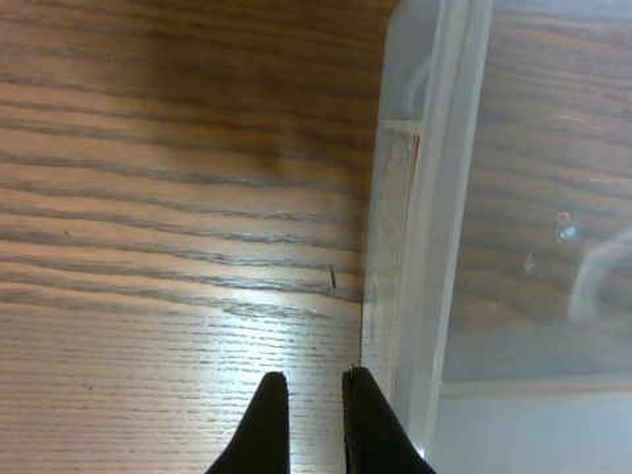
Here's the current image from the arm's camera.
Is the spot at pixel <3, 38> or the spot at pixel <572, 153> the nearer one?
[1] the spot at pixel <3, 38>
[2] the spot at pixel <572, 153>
1
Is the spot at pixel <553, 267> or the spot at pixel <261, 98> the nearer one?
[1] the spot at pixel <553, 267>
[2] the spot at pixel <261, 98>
2
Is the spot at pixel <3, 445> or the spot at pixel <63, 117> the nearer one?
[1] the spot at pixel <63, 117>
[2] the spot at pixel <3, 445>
1
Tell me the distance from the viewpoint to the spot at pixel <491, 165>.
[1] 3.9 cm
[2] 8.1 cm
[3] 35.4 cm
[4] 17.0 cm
4
